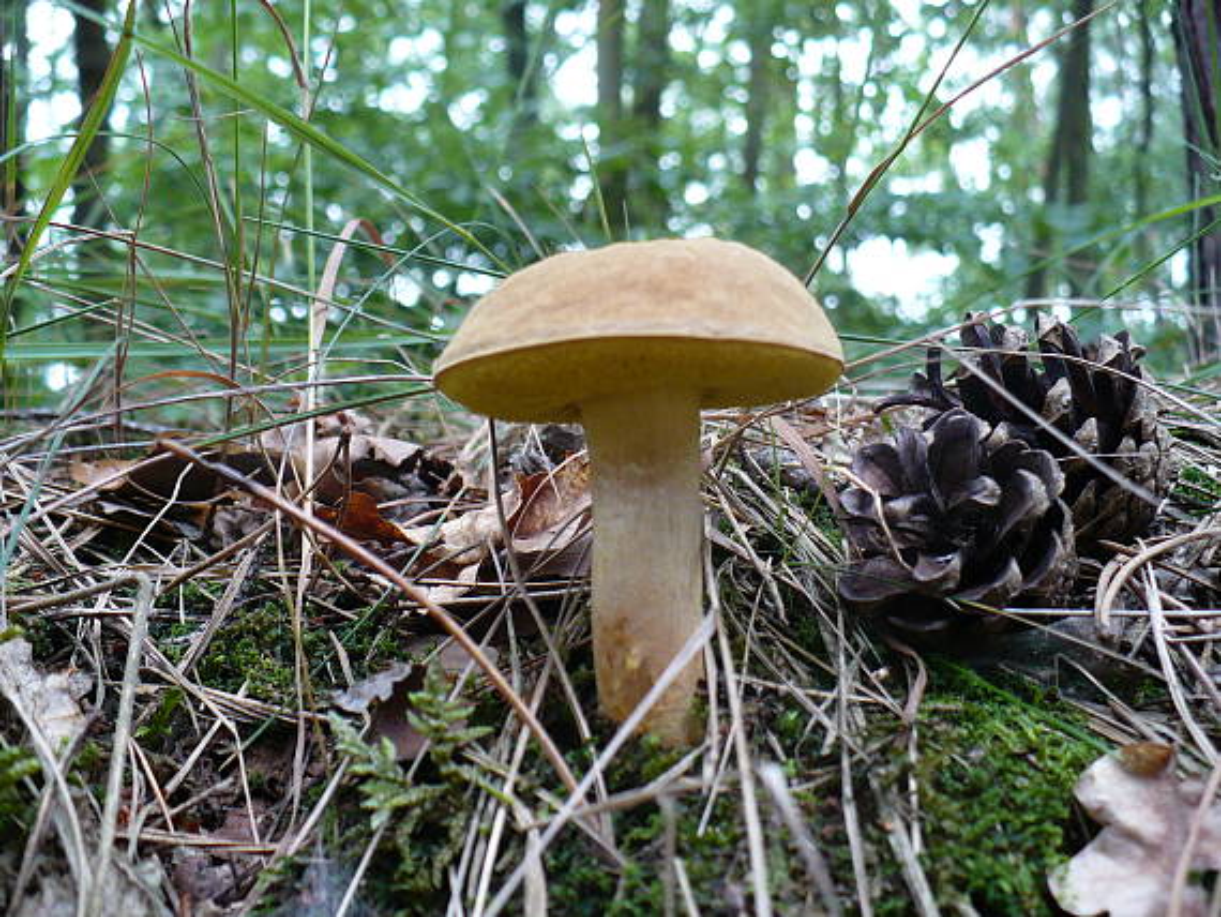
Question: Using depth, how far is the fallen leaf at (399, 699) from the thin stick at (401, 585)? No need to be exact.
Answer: 3 cm

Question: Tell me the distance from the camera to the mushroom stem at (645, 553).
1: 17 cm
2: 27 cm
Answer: 1

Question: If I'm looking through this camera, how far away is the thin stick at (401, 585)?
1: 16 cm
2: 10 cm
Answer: 1

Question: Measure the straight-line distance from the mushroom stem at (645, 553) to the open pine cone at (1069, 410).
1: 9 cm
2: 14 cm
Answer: 1

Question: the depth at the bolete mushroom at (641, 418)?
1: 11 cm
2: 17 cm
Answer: 2

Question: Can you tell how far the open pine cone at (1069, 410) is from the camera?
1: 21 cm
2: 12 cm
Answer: 1

